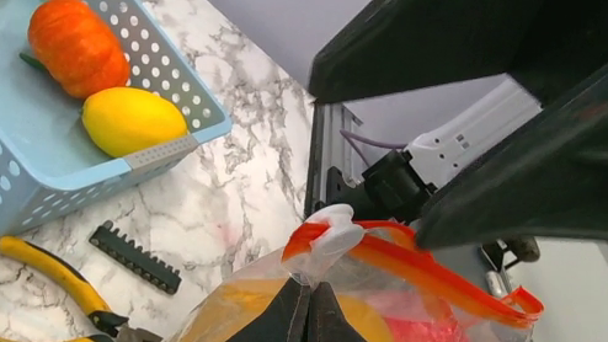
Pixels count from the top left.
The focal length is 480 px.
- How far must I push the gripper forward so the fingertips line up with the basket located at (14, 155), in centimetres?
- ~11.8 centimetres.
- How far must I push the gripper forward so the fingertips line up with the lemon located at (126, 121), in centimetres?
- ~23.6 centimetres.
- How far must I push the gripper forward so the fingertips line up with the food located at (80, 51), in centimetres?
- ~27.1 centimetres.
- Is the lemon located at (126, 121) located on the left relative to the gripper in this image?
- Yes.
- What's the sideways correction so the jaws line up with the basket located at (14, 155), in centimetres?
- Left by 16.5 centimetres.
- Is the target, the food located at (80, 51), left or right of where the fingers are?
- Left.
